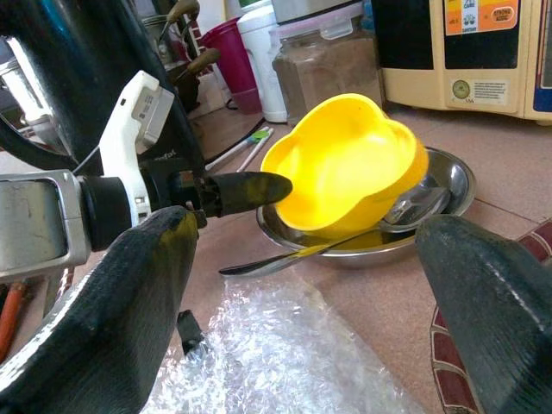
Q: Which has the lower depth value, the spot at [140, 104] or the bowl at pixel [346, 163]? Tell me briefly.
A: The spot at [140, 104], I think.
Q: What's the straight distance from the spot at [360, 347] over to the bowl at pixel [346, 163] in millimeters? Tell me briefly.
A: Around 159 mm.
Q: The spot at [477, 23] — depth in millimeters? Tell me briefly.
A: About 296 mm.
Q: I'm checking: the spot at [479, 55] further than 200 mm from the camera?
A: yes
